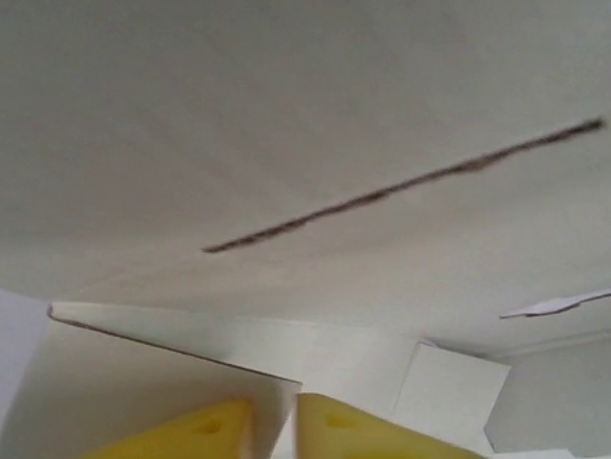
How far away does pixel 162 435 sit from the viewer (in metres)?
0.075

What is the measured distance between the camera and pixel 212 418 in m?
0.081

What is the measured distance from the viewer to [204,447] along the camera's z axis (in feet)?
0.236

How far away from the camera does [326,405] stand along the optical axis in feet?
0.279

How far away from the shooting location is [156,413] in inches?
3.59

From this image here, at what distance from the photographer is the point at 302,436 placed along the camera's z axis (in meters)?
0.076
